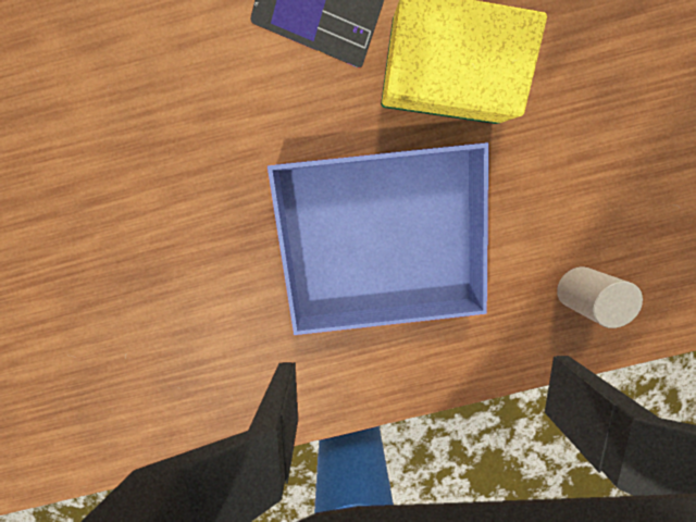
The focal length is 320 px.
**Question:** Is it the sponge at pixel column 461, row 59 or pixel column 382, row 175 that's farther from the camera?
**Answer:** Pixel column 382, row 175 is the farther one.

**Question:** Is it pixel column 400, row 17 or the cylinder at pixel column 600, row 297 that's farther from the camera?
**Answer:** The cylinder at pixel column 600, row 297 is the farther one.

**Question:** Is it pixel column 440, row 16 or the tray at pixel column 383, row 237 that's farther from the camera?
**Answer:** The tray at pixel column 383, row 237 is the farther one.

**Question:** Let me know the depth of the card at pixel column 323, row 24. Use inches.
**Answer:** Maybe 9.1 in.

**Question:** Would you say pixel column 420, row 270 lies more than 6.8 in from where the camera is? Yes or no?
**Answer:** Yes.

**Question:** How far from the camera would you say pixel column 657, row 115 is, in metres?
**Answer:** Around 0.256 m.

